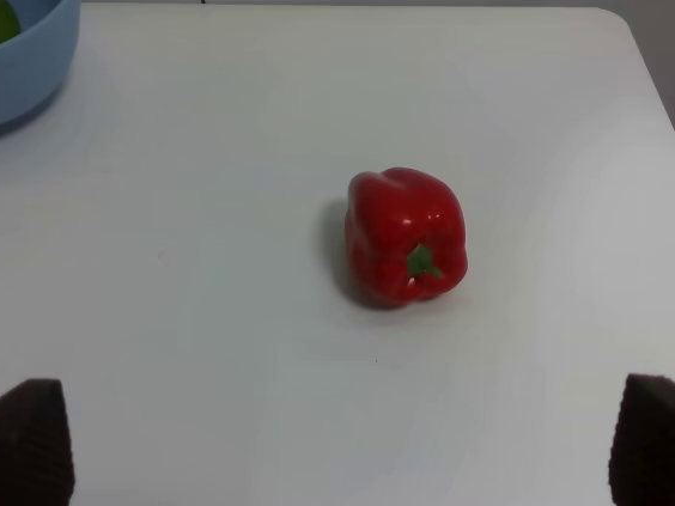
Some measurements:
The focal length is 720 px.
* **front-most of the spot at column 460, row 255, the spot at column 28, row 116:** The spot at column 460, row 255
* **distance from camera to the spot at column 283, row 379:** 42.1 centimeters
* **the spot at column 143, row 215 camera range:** 50.2 centimeters
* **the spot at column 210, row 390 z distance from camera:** 41.6 centimeters
